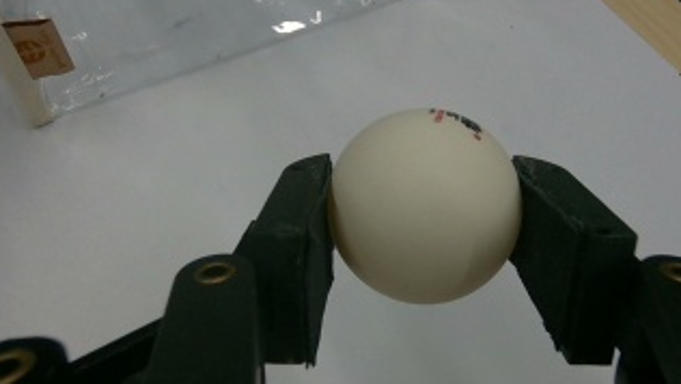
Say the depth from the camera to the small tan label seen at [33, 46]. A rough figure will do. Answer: 20 centimetres
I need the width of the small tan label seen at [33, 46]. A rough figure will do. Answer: 2 centimetres
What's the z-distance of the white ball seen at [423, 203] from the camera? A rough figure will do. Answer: 8 centimetres
